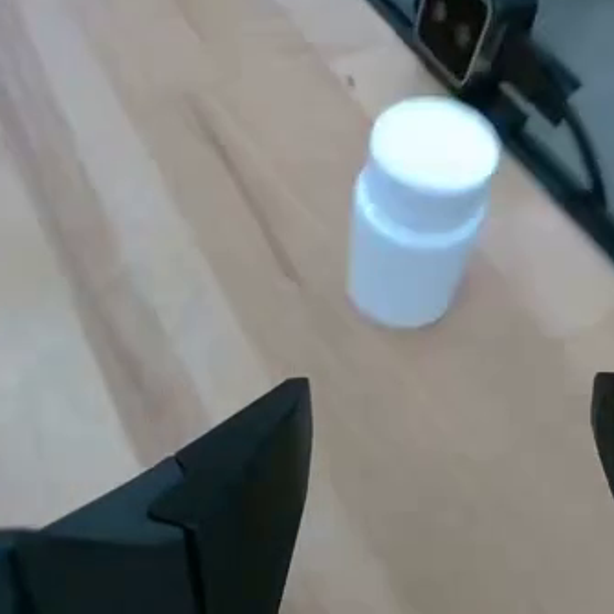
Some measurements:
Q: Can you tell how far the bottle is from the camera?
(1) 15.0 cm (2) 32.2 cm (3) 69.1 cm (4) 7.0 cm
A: (1)
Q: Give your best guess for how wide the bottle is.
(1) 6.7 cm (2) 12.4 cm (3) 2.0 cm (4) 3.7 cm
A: (4)
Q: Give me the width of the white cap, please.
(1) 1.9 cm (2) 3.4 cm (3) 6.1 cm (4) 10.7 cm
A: (2)
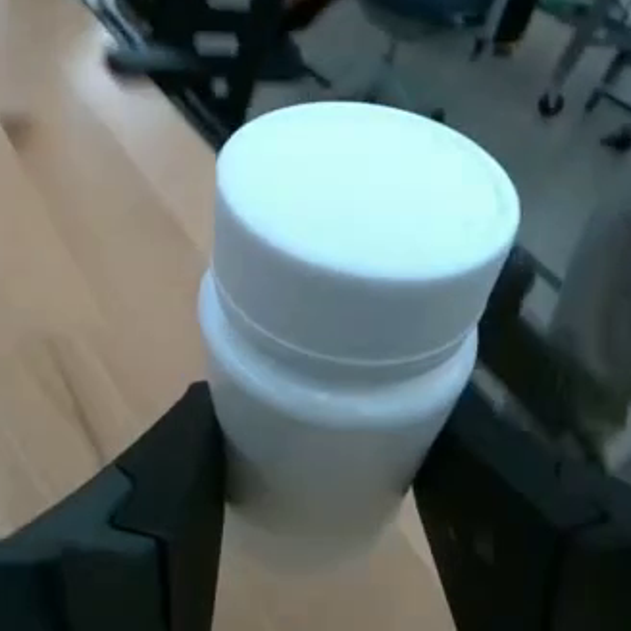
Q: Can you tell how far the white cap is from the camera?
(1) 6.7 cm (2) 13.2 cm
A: (1)
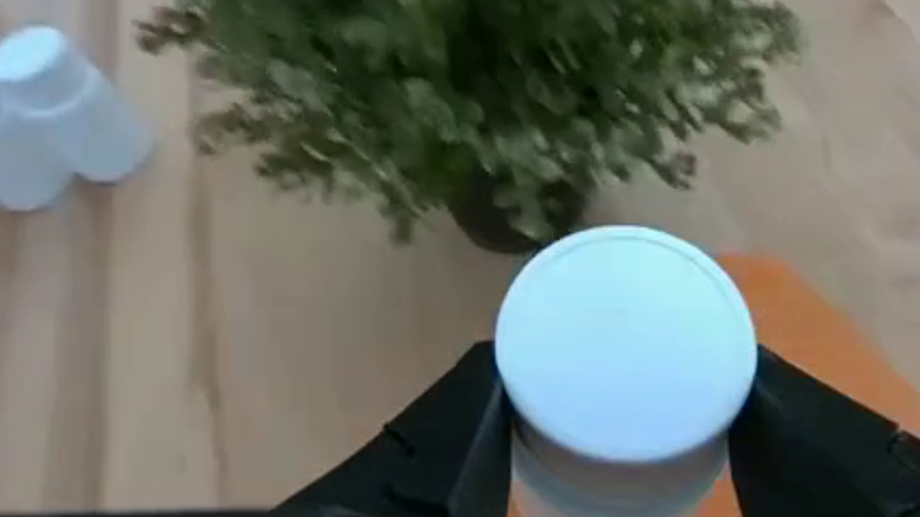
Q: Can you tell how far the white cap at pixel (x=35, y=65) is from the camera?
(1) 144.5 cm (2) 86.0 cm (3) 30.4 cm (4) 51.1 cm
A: (3)
